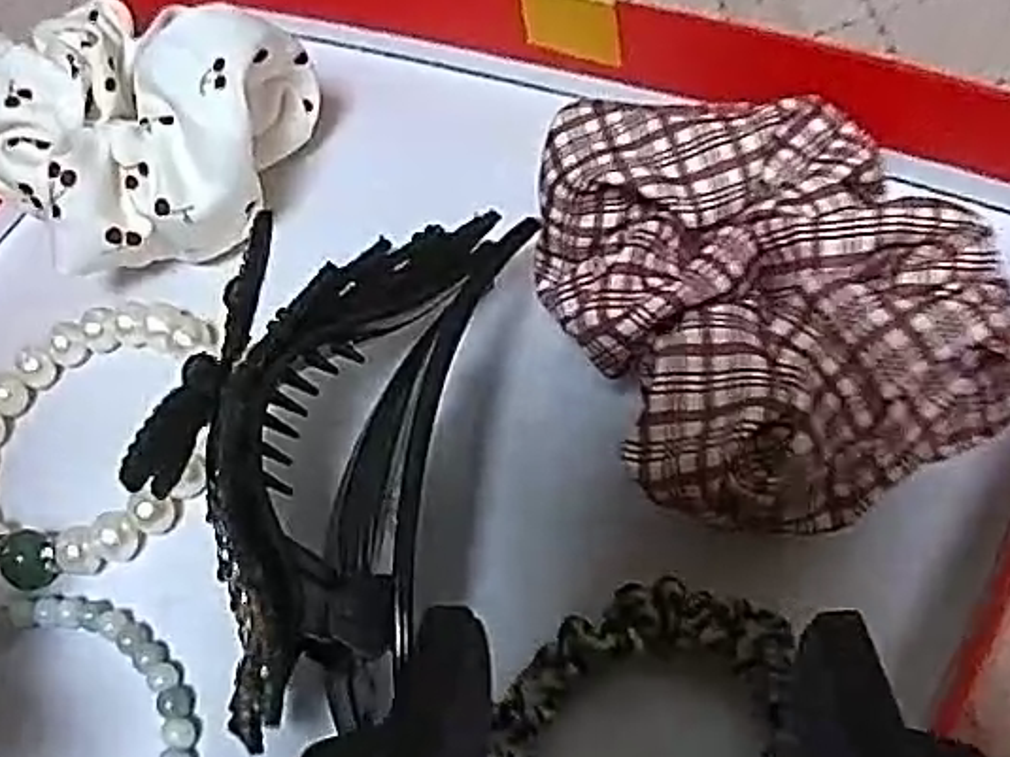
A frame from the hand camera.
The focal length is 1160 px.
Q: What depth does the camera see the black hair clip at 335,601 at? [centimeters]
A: approx. 15.7 centimeters
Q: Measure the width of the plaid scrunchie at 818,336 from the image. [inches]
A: approx. 2.3 inches
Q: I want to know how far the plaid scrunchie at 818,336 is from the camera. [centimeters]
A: approx. 17.2 centimeters
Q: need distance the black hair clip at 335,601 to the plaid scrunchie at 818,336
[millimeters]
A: approx. 80 millimeters
